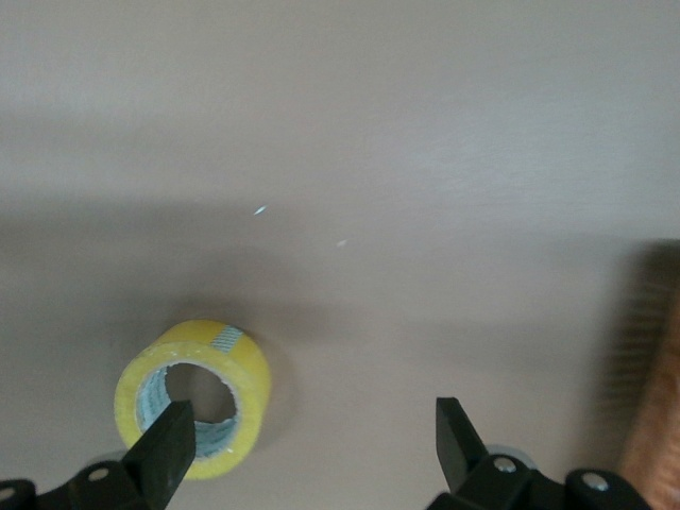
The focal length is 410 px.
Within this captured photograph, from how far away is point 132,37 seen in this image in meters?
0.28

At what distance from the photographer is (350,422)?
327 mm

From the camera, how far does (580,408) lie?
32.9 cm

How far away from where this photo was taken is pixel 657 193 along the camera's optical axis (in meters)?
0.30

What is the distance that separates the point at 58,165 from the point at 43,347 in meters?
0.15

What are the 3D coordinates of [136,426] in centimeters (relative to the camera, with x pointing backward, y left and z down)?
(-28.3, 14.3, 11.8)

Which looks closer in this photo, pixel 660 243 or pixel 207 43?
pixel 207 43

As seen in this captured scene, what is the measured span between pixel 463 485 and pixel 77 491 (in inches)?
3.61

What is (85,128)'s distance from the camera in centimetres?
29.3

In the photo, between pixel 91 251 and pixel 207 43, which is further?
pixel 91 251

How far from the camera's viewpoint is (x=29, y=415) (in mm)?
336

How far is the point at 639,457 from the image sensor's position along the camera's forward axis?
31.4cm

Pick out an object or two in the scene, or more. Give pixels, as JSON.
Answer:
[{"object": "tape", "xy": [198, 410]}]

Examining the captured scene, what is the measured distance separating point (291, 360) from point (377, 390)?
2.82 inches

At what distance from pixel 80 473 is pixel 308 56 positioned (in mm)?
265

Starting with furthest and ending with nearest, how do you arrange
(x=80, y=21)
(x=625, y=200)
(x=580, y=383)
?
1. (x=580, y=383)
2. (x=625, y=200)
3. (x=80, y=21)

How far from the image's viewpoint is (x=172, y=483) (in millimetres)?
129

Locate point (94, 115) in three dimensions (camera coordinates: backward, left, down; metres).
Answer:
(-0.291, 0.178, -0.101)
